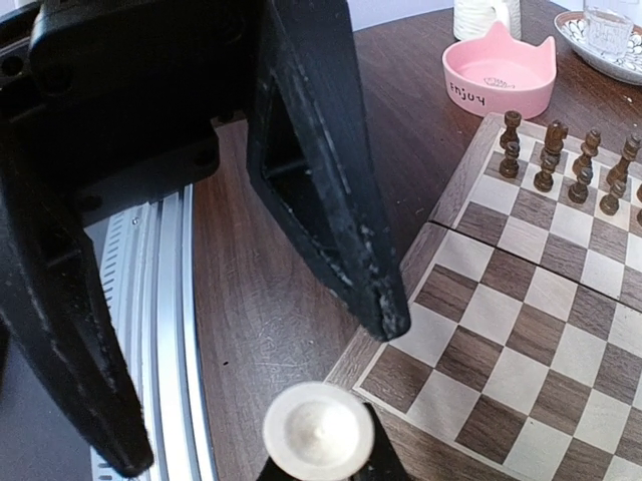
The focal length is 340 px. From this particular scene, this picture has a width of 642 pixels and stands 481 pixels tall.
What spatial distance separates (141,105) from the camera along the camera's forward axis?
7.0cm

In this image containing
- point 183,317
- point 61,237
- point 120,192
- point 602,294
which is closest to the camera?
point 61,237

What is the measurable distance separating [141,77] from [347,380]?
0.18 metres

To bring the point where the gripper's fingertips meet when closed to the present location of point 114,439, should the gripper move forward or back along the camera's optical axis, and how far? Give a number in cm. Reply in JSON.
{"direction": "back", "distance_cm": 5.2}

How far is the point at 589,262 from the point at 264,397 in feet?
0.77

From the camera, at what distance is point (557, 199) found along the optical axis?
0.21m

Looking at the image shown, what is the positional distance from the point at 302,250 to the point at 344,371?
4.81 inches

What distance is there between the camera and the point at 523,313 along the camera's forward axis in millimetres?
174

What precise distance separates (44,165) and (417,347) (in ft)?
0.62

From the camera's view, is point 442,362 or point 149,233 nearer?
point 442,362

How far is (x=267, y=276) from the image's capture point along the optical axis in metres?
0.27

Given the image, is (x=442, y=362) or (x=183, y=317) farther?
(x=183, y=317)

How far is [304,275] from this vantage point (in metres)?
0.26

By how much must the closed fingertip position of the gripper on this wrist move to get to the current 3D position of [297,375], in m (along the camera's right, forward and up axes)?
(-0.021, 0.123, -0.038)

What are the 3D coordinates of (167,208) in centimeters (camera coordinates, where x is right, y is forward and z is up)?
(-17.7, 35.2, 3.2)

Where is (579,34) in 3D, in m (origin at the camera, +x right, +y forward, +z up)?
(0.382, 0.349, 0.306)

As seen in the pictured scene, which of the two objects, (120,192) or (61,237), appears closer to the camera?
(61,237)

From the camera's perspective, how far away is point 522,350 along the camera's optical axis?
0.534 feet

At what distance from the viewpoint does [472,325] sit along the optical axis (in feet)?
0.59

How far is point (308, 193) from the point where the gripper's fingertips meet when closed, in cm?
6.7

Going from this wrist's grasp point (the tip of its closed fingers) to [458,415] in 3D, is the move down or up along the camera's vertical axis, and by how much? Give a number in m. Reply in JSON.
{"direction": "down", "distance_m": 0.040}

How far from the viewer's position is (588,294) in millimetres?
165

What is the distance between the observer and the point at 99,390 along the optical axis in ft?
0.14

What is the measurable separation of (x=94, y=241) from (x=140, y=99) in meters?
0.38

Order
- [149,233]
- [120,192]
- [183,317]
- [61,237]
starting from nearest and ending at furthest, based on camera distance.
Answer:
[61,237]
[120,192]
[183,317]
[149,233]

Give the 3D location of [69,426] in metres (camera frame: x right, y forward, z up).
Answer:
(-0.243, 0.223, -0.179)

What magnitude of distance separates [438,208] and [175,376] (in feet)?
0.77
